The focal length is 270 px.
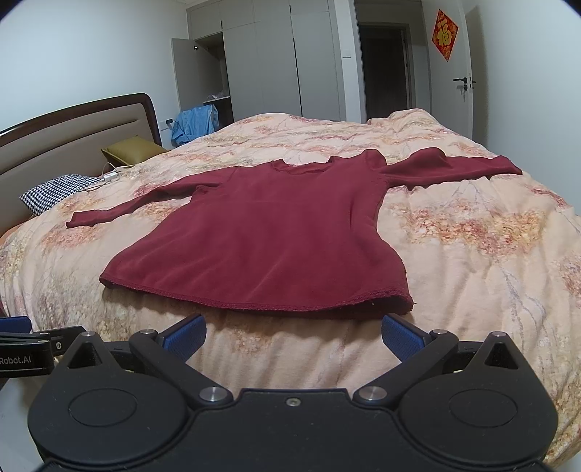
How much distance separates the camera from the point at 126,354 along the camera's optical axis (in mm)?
75

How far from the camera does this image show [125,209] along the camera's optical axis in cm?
54.6

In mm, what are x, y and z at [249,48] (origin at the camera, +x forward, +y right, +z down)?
(2442, -520, -2310)

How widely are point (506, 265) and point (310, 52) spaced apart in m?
3.03

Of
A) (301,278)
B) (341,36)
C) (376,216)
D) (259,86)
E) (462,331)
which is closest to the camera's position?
(462,331)

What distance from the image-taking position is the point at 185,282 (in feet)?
0.98

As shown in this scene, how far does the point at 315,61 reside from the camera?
7.977 ft

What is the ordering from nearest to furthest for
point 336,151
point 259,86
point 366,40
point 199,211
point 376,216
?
point 376,216 < point 199,211 < point 336,151 < point 259,86 < point 366,40

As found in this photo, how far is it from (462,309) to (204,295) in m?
0.27

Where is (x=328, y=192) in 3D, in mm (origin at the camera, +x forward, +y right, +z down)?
(474, 60, -103)

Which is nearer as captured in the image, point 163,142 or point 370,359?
point 370,359

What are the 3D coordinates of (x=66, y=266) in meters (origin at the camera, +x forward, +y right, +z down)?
(0.372, -0.428, 0.030)

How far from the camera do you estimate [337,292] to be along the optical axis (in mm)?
256

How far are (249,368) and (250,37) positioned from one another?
3355 mm

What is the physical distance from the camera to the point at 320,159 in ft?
2.40

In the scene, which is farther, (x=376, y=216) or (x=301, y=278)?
(x=376, y=216)

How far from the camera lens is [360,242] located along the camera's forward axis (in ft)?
1.00

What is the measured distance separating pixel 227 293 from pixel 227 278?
2.3cm

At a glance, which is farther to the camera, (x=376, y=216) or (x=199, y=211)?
(x=199, y=211)

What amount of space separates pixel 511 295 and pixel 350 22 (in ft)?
10.40

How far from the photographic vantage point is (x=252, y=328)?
0.25m

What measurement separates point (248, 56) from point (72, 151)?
222.6cm

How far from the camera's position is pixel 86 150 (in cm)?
133.1
